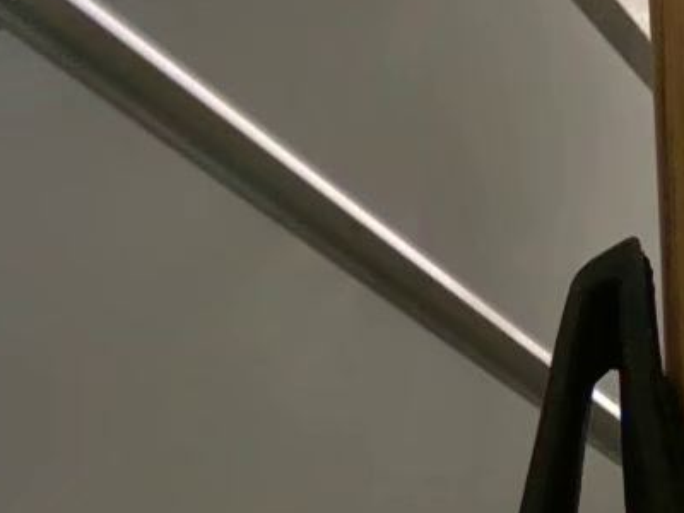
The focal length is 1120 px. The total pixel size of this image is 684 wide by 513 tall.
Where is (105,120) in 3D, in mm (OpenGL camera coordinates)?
(-75, 44, -402)

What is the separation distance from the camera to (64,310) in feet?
1.159

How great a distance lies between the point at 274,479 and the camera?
36.5 centimetres

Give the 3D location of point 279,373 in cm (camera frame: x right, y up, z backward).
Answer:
(-2.0, -4.0, -39.2)

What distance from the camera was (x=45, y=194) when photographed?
1.222 ft

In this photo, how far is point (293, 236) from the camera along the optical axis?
16.97 inches

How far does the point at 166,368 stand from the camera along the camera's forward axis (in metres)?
0.363

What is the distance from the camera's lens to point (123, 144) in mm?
402

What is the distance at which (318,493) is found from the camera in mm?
375

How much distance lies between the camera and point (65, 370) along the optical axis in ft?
1.122

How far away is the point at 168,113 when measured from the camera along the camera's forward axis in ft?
1.380
